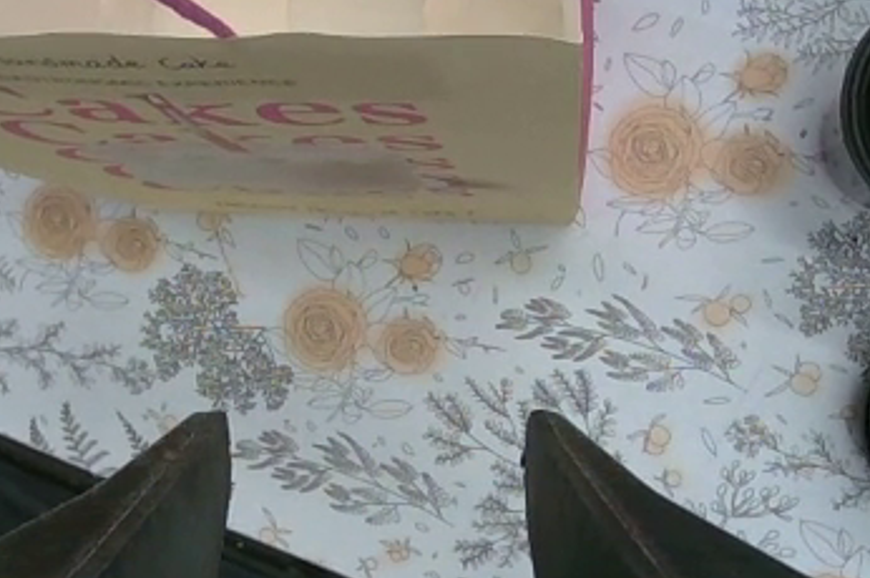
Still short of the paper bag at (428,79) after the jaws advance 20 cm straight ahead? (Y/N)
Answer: N.
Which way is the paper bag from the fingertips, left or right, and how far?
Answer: 1.1 cm to the right.
